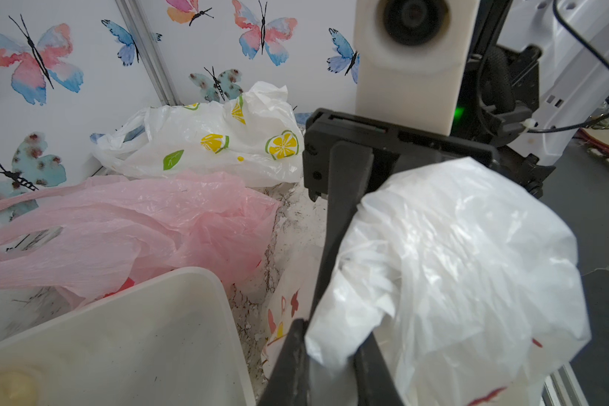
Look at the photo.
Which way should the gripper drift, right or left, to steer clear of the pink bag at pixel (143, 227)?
right
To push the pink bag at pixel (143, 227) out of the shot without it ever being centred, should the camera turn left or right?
right
